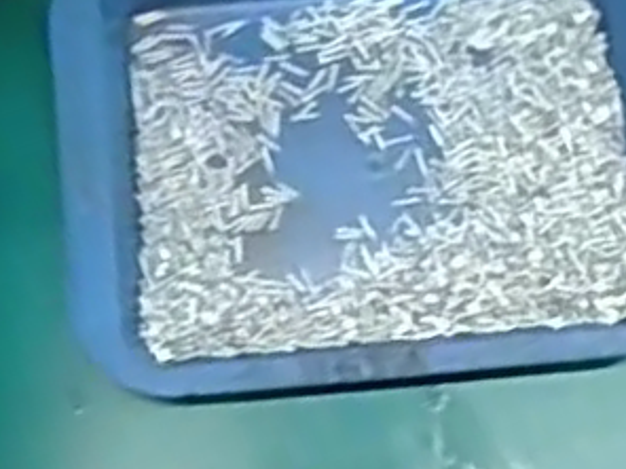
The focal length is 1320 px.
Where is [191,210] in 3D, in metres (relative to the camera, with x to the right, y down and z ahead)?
(-0.031, -0.006, 0.342)

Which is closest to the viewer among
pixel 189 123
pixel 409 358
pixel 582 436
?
pixel 409 358

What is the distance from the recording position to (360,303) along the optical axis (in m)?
0.33

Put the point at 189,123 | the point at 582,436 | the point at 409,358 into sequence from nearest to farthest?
the point at 409,358 < the point at 189,123 < the point at 582,436

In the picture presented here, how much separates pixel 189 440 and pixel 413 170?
11.3 cm

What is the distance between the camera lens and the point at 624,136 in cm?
34.3

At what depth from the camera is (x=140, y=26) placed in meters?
0.36

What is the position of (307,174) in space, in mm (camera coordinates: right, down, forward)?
(-1, -16, 346)

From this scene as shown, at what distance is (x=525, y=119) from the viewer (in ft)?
1.14

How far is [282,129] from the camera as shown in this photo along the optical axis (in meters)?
0.35

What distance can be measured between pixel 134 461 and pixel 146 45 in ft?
0.41

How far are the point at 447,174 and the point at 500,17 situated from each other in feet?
0.15

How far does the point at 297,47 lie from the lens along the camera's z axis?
0.35 metres

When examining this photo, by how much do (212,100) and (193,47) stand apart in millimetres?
16

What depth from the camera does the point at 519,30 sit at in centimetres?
35.5

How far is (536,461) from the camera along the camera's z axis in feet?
1.31

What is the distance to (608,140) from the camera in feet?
1.13

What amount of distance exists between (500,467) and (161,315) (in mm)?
128

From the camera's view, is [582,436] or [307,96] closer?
[307,96]

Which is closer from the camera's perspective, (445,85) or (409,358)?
(409,358)

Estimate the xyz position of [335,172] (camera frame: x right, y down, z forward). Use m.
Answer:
(0.006, -0.016, 0.346)
